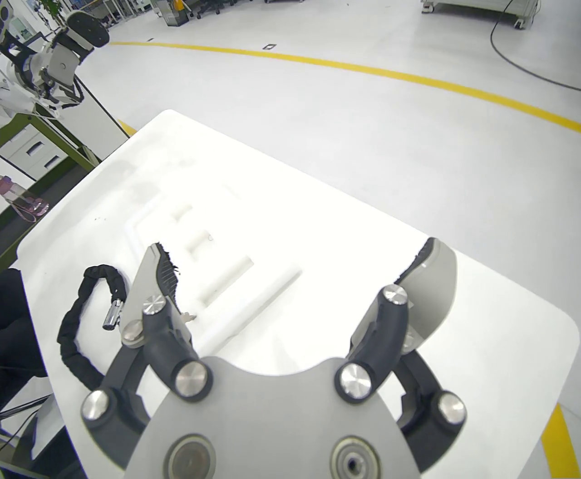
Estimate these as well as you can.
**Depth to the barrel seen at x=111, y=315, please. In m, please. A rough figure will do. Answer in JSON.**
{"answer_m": 0.3}

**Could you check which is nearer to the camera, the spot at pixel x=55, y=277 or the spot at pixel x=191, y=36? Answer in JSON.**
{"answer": "spot at pixel x=55, y=277"}

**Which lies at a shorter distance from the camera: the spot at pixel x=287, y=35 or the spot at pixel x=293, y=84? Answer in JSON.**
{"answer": "spot at pixel x=293, y=84"}

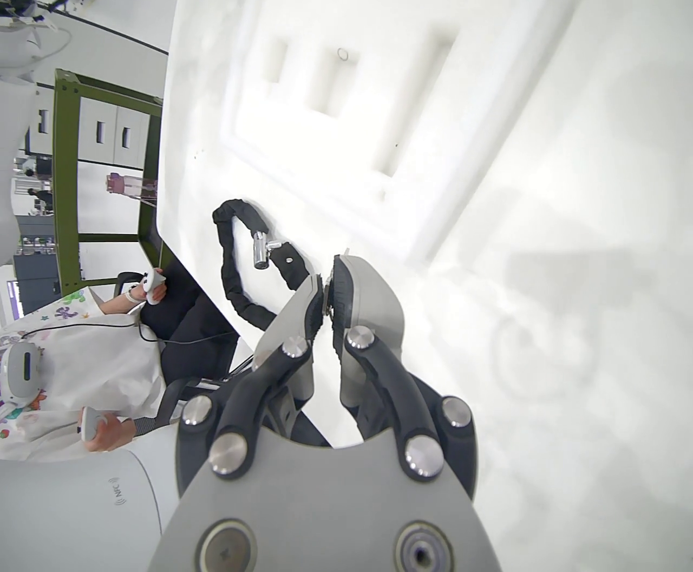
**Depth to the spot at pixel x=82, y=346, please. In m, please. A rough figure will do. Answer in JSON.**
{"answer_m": 0.7}

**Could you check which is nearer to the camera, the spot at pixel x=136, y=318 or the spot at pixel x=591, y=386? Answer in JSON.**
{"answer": "spot at pixel x=591, y=386"}

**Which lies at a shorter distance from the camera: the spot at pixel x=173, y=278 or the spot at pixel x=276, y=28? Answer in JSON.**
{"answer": "spot at pixel x=276, y=28"}

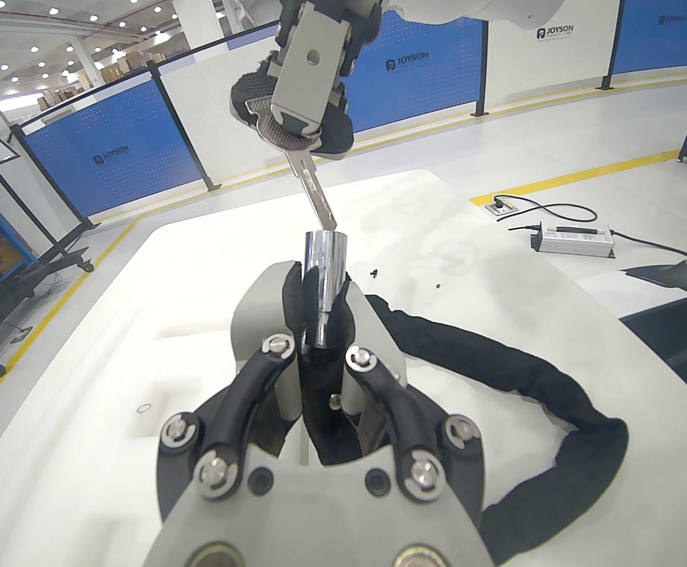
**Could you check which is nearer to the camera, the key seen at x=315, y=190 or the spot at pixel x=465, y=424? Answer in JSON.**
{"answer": "spot at pixel x=465, y=424"}

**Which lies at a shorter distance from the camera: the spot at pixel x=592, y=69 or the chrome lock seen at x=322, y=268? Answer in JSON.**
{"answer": "chrome lock seen at x=322, y=268"}

